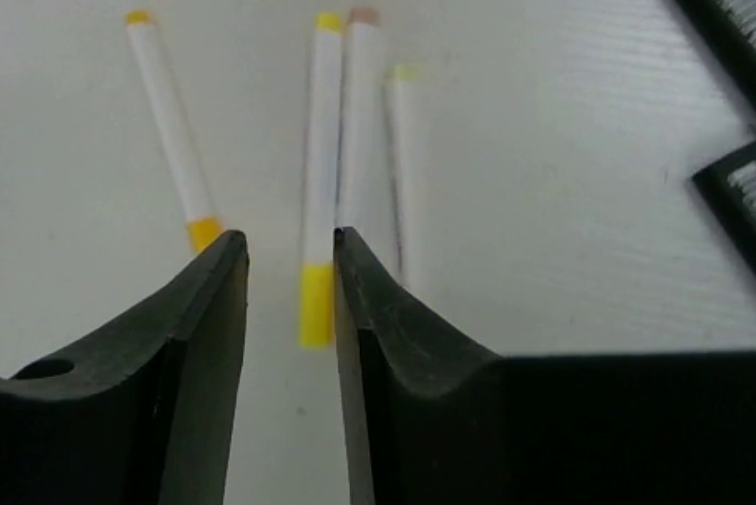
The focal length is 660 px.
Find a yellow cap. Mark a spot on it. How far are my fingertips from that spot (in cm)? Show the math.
Where the fingertips would meet: pixel (289, 243), depth ≈ 14.9 cm
Yellow cap: pixel (318, 277), depth ≈ 23.9 cm
Forward = object depth - fingertip depth = 23.9 - 14.9 = 9.0 cm
Right of the fingertips ≈ 0.7 cm
Down from the fingertips ≈ 2.4 cm
Straight-line distance = sqrt(forward^2 + right^2 + down^2) = sqrt(9.0^2 + 0.7^2 + 2.4^2) = 9.3 cm
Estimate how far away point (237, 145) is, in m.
0.260
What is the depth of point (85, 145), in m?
0.287
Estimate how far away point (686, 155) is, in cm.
20.3
